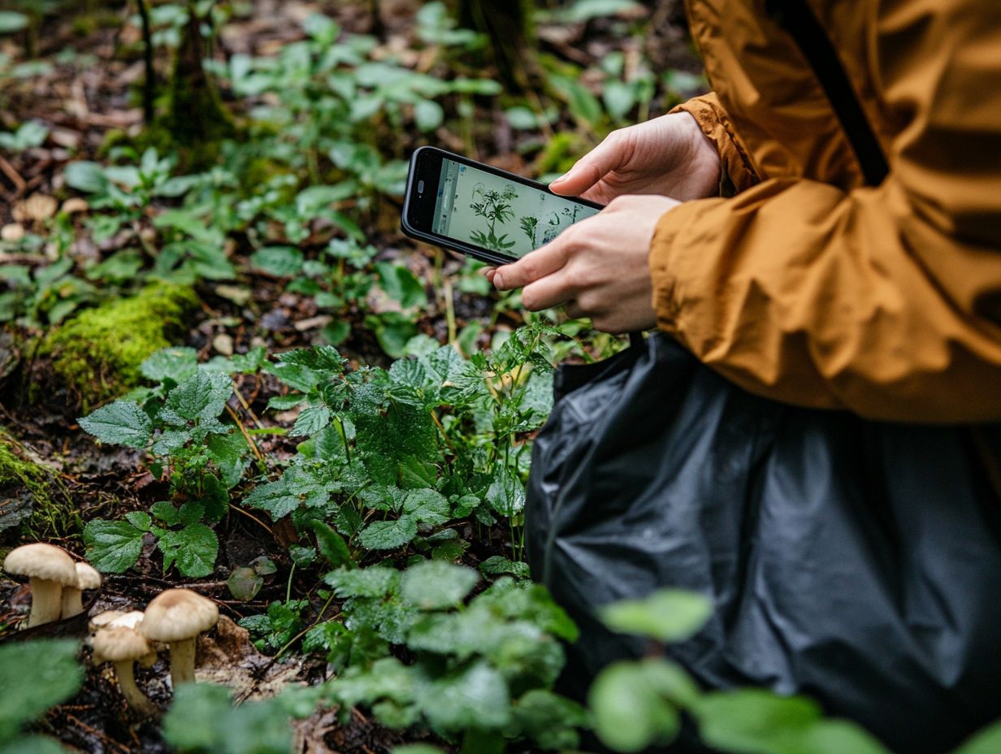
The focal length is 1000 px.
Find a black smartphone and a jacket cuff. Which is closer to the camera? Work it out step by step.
Black smartphone: pixel (483, 208), depth ≈ 73.8 cm
Jacket cuff: pixel (676, 262), depth ≈ 57.4 cm
Comparison: 57.4 < 73.8
Closer: jacket cuff
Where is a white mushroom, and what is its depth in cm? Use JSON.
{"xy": [179, 627], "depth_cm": 58.2}
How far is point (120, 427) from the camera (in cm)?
71.4
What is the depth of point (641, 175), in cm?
77.5
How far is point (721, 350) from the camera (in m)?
0.561
